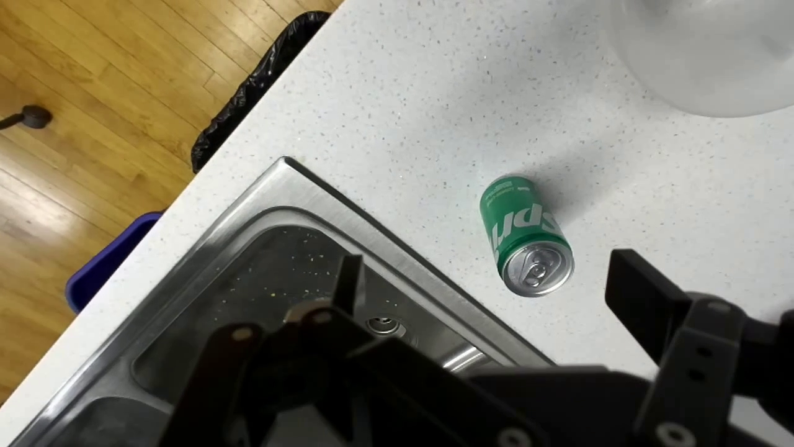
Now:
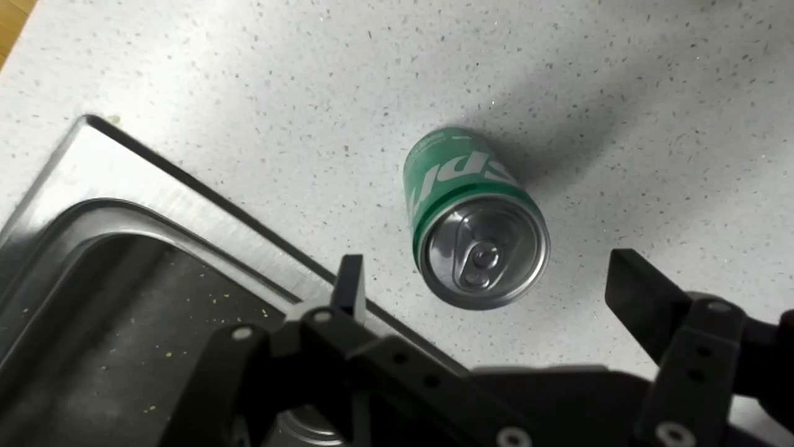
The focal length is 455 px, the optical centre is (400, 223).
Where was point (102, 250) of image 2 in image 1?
[271, 232]
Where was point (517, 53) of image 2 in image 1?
[563, 134]
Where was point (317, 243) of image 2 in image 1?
[416, 238]
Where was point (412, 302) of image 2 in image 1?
[472, 278]
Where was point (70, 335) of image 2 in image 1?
[228, 282]
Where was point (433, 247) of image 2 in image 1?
[510, 265]
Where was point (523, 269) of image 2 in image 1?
[557, 278]
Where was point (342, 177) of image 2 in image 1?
[439, 200]
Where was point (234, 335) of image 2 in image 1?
on the gripper
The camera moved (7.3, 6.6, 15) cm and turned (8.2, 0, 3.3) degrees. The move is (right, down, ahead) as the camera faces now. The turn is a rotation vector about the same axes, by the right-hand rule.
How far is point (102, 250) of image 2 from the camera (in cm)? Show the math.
Same point in image 1: (271, 232)
Lens distortion: small
Corrected for the turn = (271, 232) rotated by (-8.2, 0, -3.3) degrees = (272, 305)
Disparity in x = 272 - 102 = 170 px
Pixels from centre = 272 - 400 = -128 px
Depth = (focal length * move right - pixels from centre * move ahead) / disparity = (455 * 7.3 - (-128) * 15) / 170 = (3321.5 - (-1920)) / 170 = 5241.5 / 170 = 30.8 cm
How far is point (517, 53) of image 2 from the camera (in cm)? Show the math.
Same point in image 1: (563, 134)
Lens distortion: small
Corrected for the turn = (563, 134) rotated by (-8.2, 0, -3.3) degrees = (557, 191)
Disparity in y = 191 - 53 = 138 px
Pixels from centre = 191 - 223 = -32 px
Depth = (focal length * move down - pixels from centre * move ahead) / disparity = (455 * 6.6 - (-32) * 15) / 138 = (3003 - (-480)) / 138 = 3483 / 138 = 25.2 cm
